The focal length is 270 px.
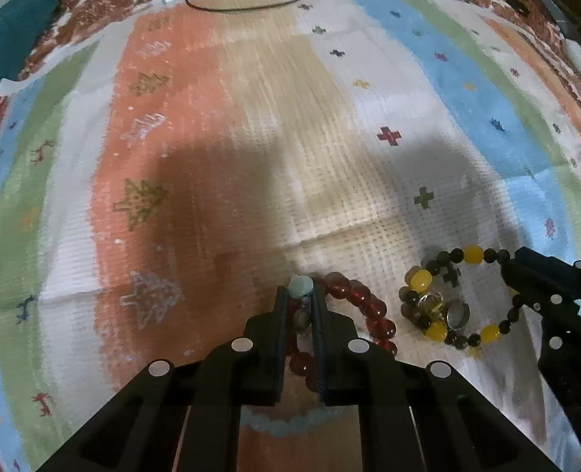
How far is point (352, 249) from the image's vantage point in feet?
0.514

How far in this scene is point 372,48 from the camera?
223 mm

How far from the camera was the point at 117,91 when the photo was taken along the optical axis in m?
0.197

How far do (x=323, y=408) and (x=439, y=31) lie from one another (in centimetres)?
45.7

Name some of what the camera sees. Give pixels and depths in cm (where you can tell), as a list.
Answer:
- striped cloth [216,117]: 18.6 cm
- pale green bead bracelet [299,286]

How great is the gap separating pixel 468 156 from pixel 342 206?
0.408ft

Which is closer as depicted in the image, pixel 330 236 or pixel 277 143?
pixel 330 236

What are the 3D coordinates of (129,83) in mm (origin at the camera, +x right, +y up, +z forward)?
(-164, 151, 200)

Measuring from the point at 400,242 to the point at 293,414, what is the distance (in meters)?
0.121

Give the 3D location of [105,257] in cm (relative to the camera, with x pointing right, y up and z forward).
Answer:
(-12.4, -1.5, 14.8)

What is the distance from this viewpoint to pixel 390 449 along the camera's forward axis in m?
0.038

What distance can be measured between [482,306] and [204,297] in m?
0.180

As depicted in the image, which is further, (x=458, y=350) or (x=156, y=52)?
(x=156, y=52)

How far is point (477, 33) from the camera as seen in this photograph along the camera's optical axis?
281mm

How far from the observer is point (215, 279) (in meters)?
0.150

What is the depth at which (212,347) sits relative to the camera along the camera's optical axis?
5.37 inches

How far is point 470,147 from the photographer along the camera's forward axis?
0.598 ft

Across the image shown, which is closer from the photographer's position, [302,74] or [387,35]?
[302,74]
